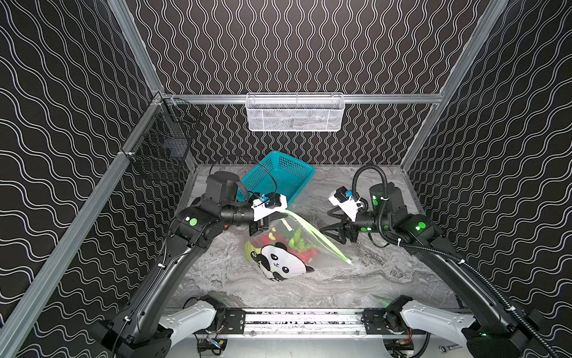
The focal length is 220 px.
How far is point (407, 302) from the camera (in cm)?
66.1
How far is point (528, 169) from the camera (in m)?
1.084
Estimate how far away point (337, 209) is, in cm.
66.9
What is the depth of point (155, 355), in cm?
41.4
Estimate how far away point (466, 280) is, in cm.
42.6
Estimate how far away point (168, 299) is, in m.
0.423
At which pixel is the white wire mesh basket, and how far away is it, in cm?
(295, 112), 104.3 cm
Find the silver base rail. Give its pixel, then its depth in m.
(239, 323), 0.755 m
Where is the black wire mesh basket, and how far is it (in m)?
(158, 150), 0.955 m
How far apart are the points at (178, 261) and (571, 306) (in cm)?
87.6
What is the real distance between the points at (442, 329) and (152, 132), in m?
1.165
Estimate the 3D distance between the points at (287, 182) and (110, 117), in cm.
74.3
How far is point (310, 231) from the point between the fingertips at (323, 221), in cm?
7.1
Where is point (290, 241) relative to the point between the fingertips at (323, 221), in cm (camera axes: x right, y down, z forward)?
-10.1, 5.7, -1.6
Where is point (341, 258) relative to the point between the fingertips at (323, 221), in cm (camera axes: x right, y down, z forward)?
5.3, 10.7, -1.3
